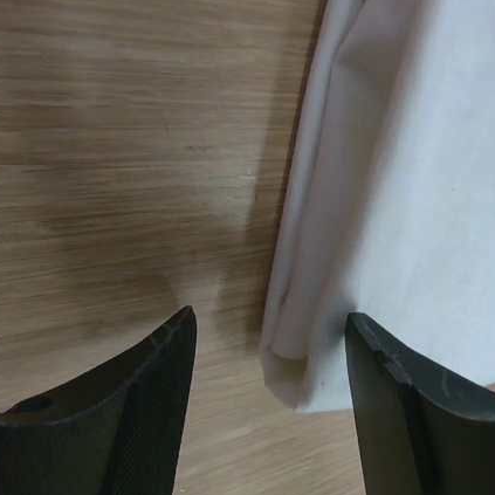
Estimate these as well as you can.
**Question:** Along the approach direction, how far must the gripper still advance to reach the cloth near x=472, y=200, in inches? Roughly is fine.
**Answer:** The cloth is 2 inches ahead.

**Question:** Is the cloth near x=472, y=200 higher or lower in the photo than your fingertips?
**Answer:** The cloth near x=472, y=200 is higher in the photo.

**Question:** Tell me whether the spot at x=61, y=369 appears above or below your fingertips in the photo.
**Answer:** The spot at x=61, y=369 appears below the fingertips in the photo.

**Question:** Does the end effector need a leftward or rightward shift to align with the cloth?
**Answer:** My answer: right.

